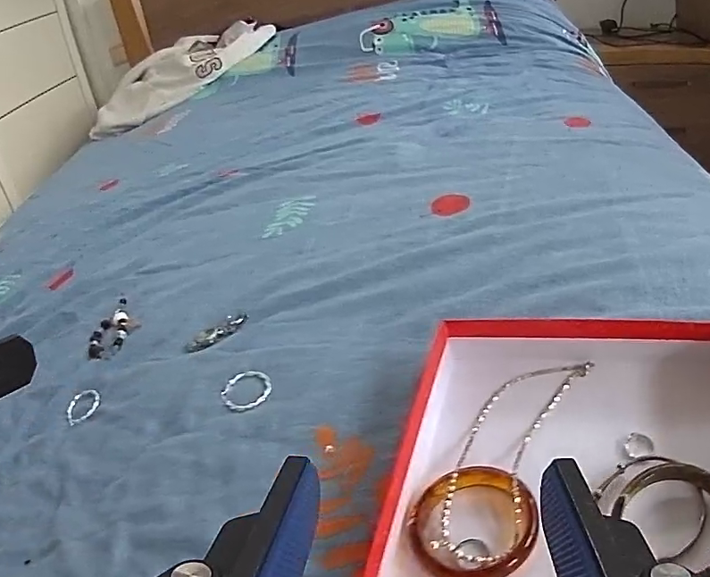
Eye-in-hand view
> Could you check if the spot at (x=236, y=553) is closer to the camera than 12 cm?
yes
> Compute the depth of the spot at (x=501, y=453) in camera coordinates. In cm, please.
32.9 cm
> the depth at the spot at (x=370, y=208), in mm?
653 mm
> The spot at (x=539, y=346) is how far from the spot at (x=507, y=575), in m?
0.168 m
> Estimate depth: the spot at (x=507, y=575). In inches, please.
10.3 in
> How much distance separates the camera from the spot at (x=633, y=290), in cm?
40.8 cm
